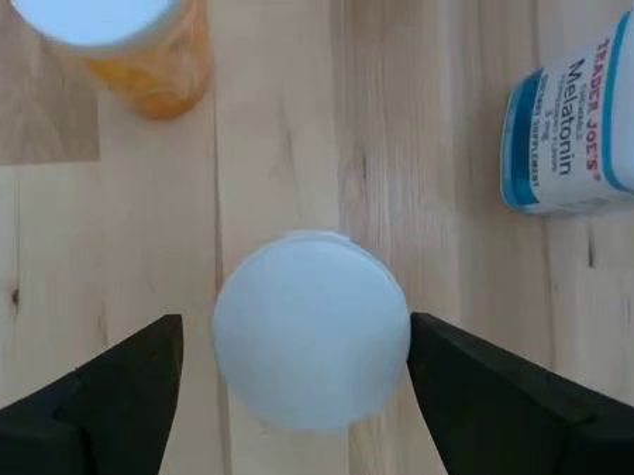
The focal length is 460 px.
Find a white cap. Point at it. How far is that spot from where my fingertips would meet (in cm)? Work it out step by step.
Where the fingertips would meet: at (300, 335), depth: about 10.9 cm
White cap: at (312, 317), depth: about 10.2 cm
Ahead = object depth - fingertip depth = 10.2 - 10.9 = -0.7 cm
Right of the fingertips: about 0.2 cm
Down from the fingertips: about -0.5 cm
Distance = sqrt(ahead^2 + right^2 + down^2) = sqrt((-0.7)^2 + 0.2^2 + (-0.5)^2) = 0.9 cm
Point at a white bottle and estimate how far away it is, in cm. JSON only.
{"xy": [600, 140], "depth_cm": 12.0}
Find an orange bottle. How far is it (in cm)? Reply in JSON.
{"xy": [140, 40], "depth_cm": 10.3}
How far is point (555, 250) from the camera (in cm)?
17.1
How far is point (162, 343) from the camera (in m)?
0.089
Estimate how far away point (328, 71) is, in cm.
17.1
